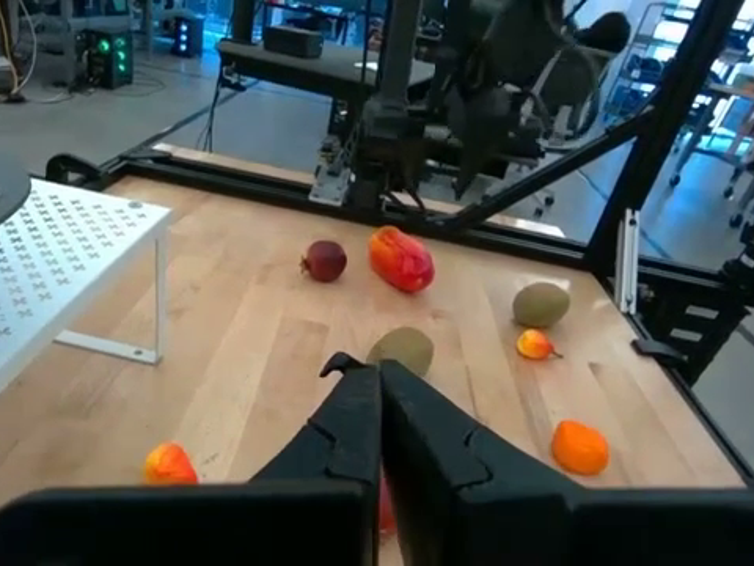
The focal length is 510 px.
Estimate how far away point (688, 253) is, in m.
3.18
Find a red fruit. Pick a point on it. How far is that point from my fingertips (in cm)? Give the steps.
Where the fingertips would meet: pixel (373, 377), depth ≈ 11.0 cm
Red fruit: pixel (324, 261), depth ≈ 58.2 cm
Forward = object depth − fingertip depth = 58.2 − 11.0 = 47.2 cm
Right of the fingertips ≈ -1.2 cm
Down from the fingertips ≈ -4.9 cm
Total distance = √(forward² + right² + down²) = √(47.2² + (-1.2)² + (-4.9)²) = 47.5 cm
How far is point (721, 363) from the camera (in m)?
2.30
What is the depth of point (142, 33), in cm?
557.7
